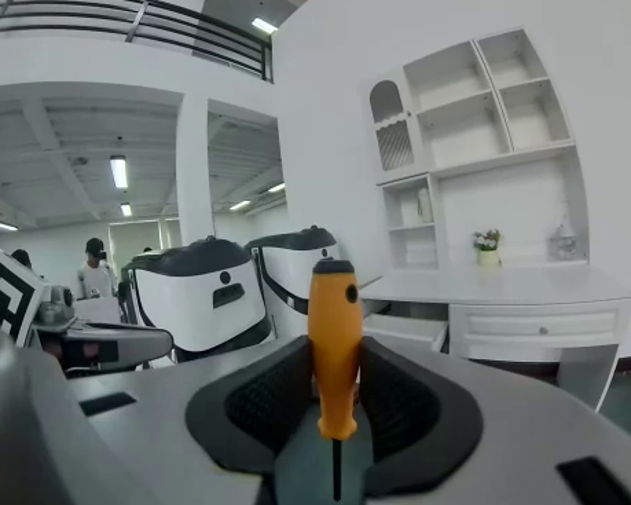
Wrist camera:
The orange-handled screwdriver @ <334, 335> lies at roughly 93 mm from the camera.
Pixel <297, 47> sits 1629 mm from the camera.
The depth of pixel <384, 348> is 85 mm.
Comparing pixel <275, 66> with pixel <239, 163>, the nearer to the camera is pixel <275, 66>.
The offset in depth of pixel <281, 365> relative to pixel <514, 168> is -656 mm.
